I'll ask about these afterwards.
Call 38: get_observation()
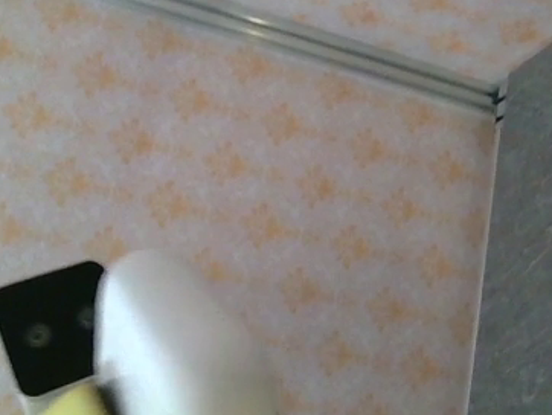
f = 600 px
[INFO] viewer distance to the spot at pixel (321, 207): 805 mm
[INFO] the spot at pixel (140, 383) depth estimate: 113 mm
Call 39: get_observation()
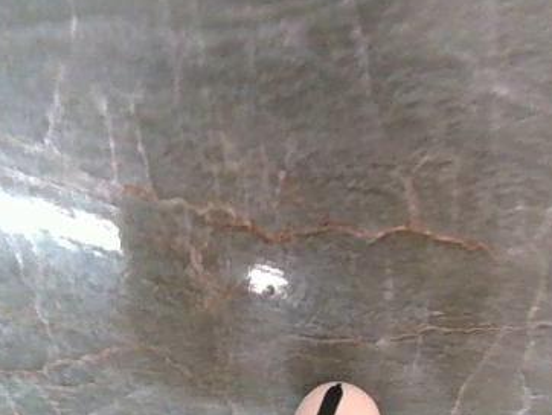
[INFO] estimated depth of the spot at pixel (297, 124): 81 mm
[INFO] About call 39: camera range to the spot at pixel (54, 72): 79 mm
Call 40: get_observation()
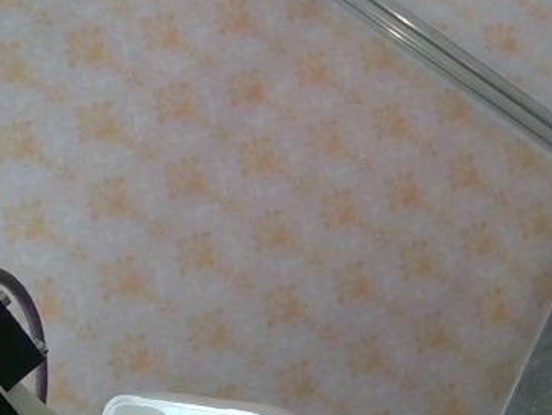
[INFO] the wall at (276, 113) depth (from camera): 778 mm
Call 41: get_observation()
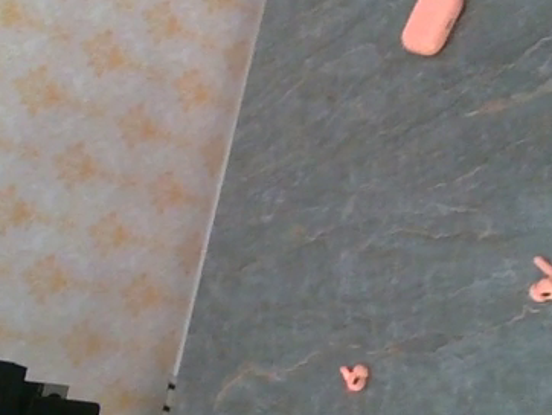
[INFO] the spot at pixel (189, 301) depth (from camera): 846 mm
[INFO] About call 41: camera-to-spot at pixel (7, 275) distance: 710 mm
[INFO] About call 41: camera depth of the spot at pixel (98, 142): 765 mm
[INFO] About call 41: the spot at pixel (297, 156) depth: 654 mm
